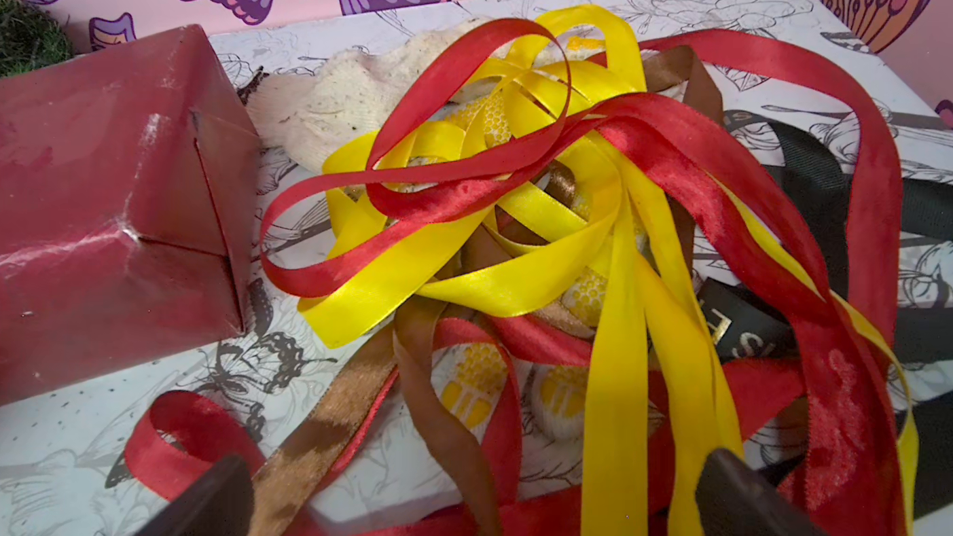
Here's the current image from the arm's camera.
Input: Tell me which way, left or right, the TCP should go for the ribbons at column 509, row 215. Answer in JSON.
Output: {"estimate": "right"}
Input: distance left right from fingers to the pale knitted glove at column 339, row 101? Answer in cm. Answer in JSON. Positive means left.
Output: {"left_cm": 8.5}
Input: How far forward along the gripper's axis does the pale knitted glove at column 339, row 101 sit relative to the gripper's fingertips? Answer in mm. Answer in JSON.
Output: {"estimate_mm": 226}
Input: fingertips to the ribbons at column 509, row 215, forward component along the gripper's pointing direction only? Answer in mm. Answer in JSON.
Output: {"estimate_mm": 134}
